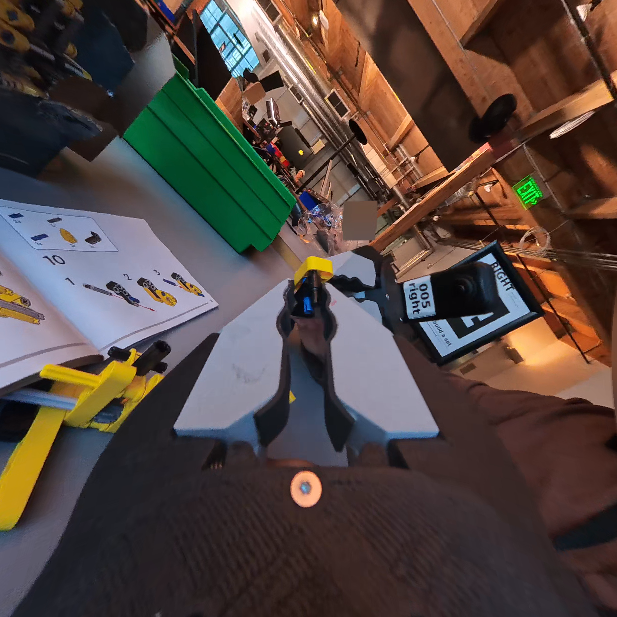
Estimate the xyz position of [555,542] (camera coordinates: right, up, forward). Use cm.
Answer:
(20.6, -19.5, 21.6)

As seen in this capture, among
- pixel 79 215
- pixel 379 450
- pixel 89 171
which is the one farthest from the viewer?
pixel 89 171

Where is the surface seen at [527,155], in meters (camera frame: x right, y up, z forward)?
(2.682, 1.869, 3.166)

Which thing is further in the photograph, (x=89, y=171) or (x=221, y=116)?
(x=221, y=116)

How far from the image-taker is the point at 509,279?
2.354ft

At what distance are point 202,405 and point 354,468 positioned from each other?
4.2 cm

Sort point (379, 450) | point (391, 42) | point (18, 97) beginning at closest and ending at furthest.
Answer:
1. point (379, 450)
2. point (18, 97)
3. point (391, 42)

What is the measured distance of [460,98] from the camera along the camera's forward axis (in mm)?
3228

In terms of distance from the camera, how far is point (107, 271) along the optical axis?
0.540 feet

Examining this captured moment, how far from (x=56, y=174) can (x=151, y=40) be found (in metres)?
0.114

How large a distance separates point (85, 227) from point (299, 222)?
651mm

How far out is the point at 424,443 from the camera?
62 mm

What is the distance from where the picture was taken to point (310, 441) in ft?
0.745

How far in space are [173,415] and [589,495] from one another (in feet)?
1.177

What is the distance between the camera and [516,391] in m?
0.365

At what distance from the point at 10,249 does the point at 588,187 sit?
4.895 meters

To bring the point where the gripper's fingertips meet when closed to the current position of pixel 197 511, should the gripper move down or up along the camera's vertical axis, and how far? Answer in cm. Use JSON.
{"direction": "down", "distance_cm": 5.2}

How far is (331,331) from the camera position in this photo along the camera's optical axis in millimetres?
102

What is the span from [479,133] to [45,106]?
4303 millimetres

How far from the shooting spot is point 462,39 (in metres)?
2.913

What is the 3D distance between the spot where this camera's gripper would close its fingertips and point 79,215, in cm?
16.4

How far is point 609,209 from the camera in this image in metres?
2.818

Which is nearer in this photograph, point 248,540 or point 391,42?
point 248,540

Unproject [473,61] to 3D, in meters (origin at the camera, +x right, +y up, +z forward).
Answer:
(1.944, 2.904, 3.044)

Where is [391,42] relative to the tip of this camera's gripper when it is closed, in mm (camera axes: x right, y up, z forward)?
(1014, 3225, 3006)

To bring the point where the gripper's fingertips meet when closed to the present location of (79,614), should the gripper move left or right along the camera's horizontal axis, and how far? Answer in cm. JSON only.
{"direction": "left", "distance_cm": 3.2}

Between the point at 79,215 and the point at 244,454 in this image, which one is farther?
the point at 79,215
